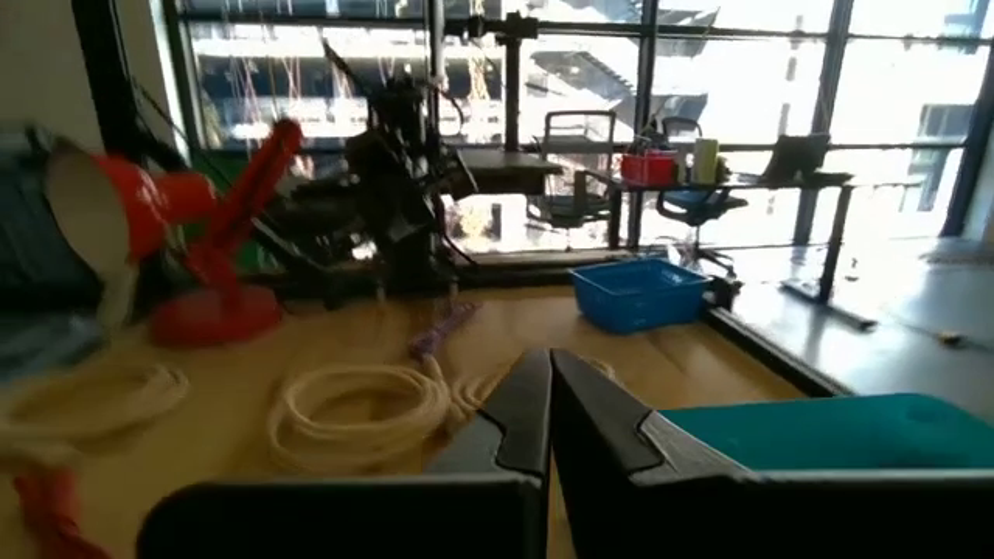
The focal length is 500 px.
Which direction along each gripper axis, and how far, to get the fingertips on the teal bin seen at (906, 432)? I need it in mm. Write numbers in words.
right two hundred sixty millimetres, then down one hundred fifty-eight millimetres, then forward one hundred eighty-three millimetres
